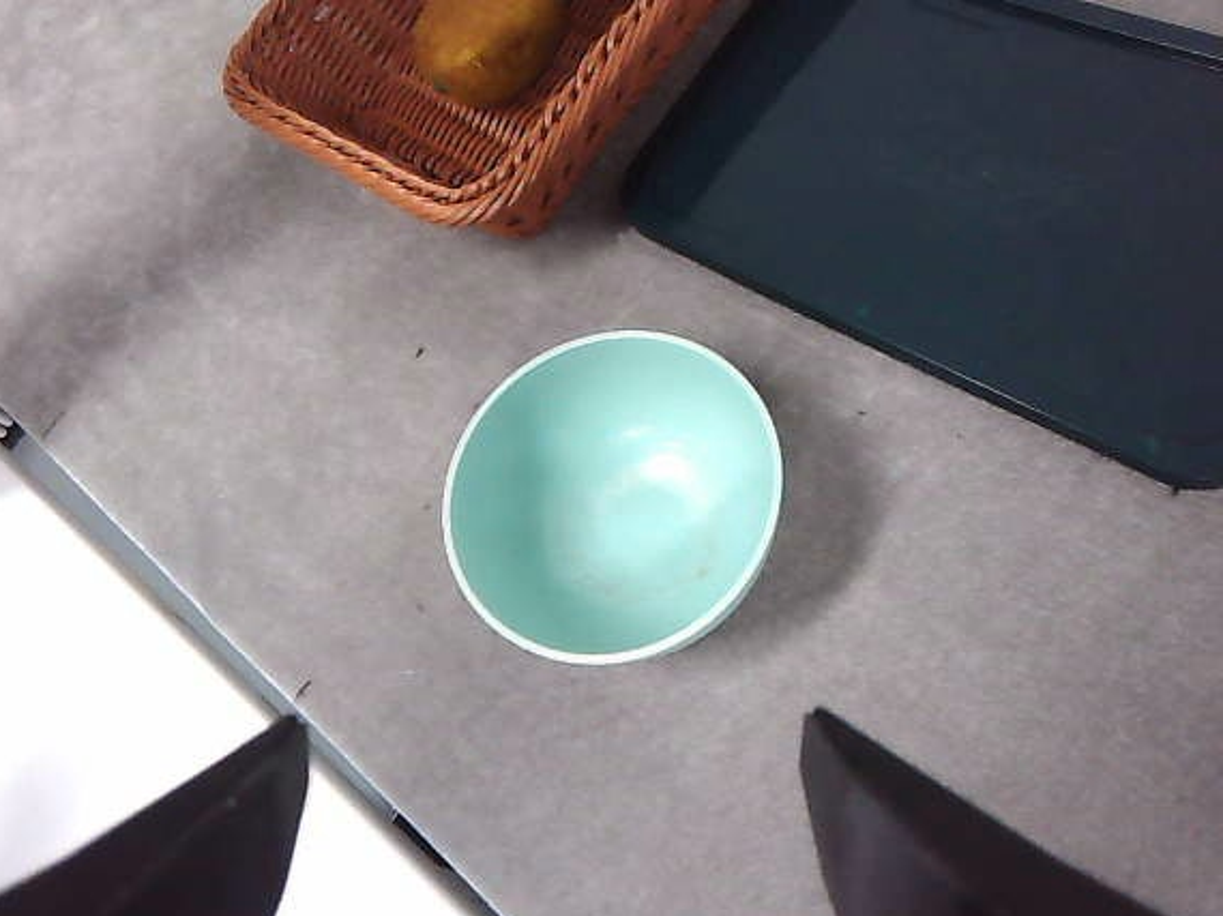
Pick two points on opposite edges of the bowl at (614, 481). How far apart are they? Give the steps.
Physical size ≈ 12.1 cm
Edge pixels: (445, 497), (779, 497)
Size in the image = 779 - 445 = 334 px
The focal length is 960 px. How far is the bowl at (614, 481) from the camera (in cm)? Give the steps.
Distance from the camera = focal length × physical size / size in the image = 960 × 12.1 / 334 = 34.8 cm
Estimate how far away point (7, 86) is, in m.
0.620
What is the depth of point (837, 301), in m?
0.376
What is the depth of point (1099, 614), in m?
0.313
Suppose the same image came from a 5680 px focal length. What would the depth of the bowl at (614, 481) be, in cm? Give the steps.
Distance from the camera = focal length × physical size / size in the image = 5680 × 12.1 / 334 = 205.8 cm
